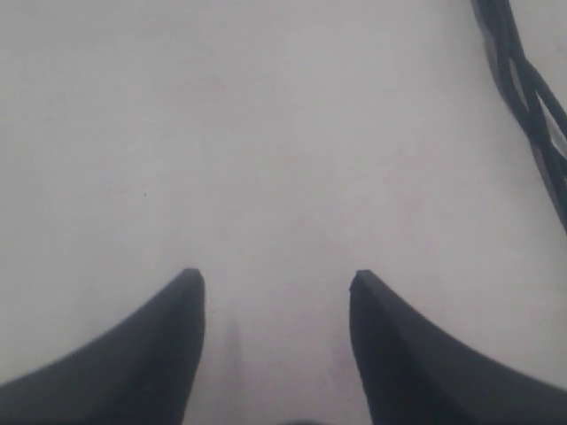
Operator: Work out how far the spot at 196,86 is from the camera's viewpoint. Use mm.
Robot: 257
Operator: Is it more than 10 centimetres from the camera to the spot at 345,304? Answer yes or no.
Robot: Yes.
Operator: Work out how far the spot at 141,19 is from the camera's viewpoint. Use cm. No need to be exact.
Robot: 27
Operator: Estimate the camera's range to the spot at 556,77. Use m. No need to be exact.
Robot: 0.28
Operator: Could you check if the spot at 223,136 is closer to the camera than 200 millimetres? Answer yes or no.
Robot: No.
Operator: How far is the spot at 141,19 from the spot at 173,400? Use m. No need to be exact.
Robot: 0.25
